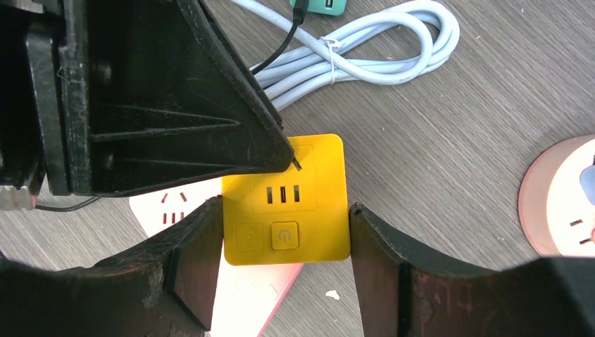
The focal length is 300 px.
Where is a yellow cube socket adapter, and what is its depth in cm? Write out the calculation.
Location: (285, 208)
Edges: (223, 203), (347, 196)
Apparent size = sqrt((347 - 223)^2 + (203 - 196)^2) = 124 px
Real size: about 5.6 cm
Depth = focal length * real size / apparent size = 300 * 5.6 / 124 = 13.5 cm
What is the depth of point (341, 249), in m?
0.14
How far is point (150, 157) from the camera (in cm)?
10.8
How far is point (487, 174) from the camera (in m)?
0.22
